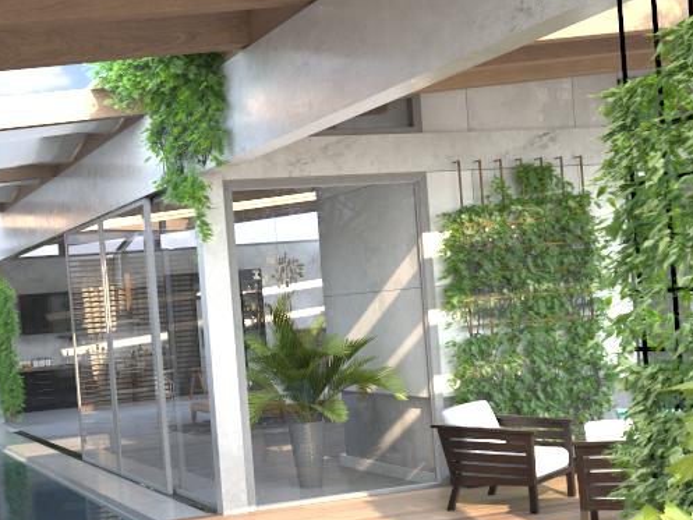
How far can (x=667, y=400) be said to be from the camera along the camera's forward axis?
4894 millimetres

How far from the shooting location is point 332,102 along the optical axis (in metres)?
7.33

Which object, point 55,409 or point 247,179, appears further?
point 55,409

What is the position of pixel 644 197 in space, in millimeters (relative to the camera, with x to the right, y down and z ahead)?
(1151, -239, 4988)

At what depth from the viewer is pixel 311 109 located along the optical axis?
7606 millimetres

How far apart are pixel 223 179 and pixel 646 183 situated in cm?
554

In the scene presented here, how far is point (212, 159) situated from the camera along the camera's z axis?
890 cm

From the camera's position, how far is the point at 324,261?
402 inches

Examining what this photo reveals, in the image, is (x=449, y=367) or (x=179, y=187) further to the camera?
(x=449, y=367)

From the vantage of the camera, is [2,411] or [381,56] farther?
[2,411]

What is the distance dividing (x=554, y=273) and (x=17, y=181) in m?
7.87

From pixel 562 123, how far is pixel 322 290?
2.72 metres

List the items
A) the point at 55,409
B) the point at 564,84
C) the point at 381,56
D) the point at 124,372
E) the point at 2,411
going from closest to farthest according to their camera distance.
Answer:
the point at 381,56, the point at 564,84, the point at 124,372, the point at 2,411, the point at 55,409

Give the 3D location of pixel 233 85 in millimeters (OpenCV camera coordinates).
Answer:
(-806, -1237, 8839)

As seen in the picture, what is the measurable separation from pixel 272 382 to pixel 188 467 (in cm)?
141

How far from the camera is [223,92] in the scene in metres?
9.04

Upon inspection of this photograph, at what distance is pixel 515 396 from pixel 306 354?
6.18 ft

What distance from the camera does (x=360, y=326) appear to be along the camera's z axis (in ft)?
33.8

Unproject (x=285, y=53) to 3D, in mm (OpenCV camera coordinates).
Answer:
(-395, -1306, 7939)

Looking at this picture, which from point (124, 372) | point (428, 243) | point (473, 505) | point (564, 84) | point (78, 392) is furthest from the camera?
point (78, 392)

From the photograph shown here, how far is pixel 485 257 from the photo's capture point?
10.6 m

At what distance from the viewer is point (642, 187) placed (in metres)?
4.80

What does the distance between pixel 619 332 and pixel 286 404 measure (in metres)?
5.17
